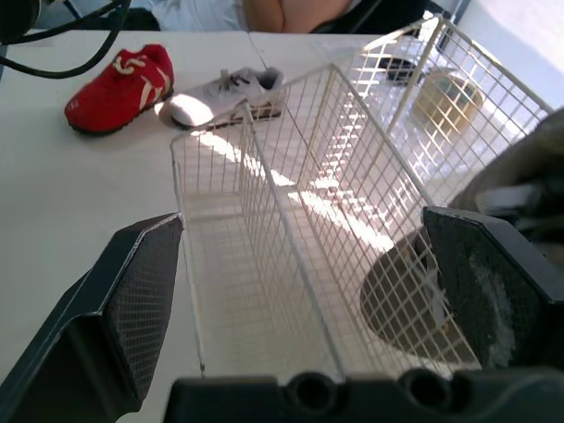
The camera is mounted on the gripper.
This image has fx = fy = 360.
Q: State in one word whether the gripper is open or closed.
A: Open
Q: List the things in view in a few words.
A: Red shoe, pale grey shoe, white wire basket, dark items in basket, black cable, gripper, seated person
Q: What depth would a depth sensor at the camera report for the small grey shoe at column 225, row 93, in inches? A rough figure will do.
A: about 19in
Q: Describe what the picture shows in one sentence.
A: An open gripper is over a divided white wire basket on a white table, with a red shoe and a pale grey shoe beyond it and part of a seated person in the background.
